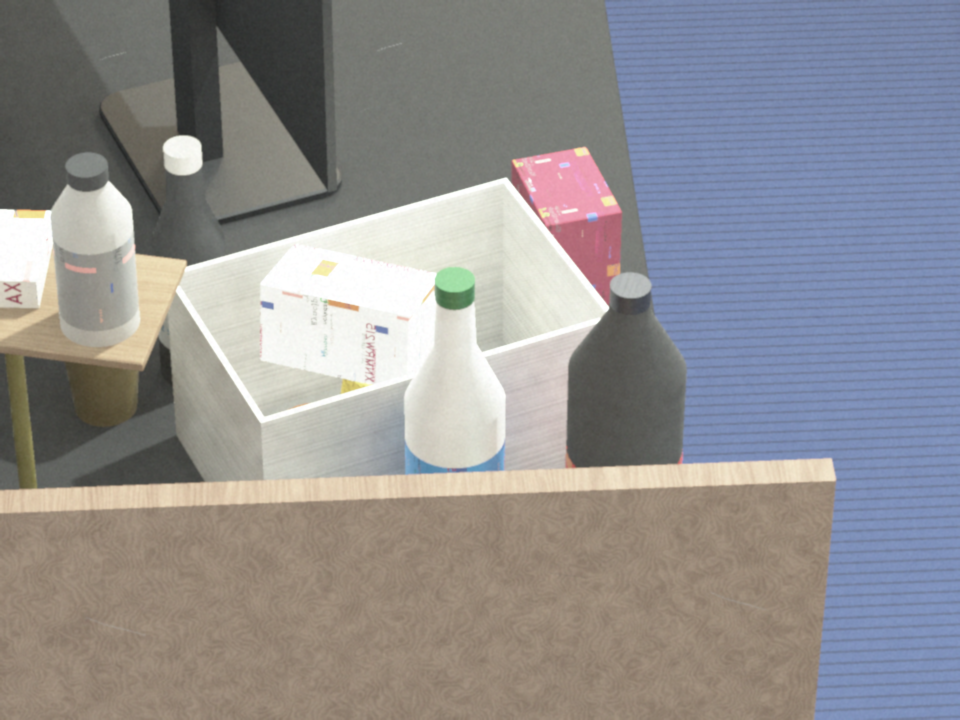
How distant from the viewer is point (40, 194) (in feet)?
10.225

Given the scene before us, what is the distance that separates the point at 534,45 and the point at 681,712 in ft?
4.082

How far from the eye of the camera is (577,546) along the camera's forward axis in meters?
2.076

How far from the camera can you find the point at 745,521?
6.795 feet

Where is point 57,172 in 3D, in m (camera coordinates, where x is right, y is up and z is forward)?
(-0.383, 0.170, 3.142)

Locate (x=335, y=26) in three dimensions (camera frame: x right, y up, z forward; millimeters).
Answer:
(-138, 320, 3323)

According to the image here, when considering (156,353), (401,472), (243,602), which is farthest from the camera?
(156,353)

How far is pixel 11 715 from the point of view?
2137mm

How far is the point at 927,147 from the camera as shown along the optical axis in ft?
15.233

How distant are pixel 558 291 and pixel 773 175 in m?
1.830

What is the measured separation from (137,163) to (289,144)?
13.9cm

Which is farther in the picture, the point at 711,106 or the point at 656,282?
the point at 711,106

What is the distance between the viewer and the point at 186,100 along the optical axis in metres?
3.115

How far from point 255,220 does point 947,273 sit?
1.564m

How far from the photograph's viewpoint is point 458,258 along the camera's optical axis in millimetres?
2878

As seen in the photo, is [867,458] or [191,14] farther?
[867,458]

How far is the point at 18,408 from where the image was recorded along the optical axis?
2.672 meters
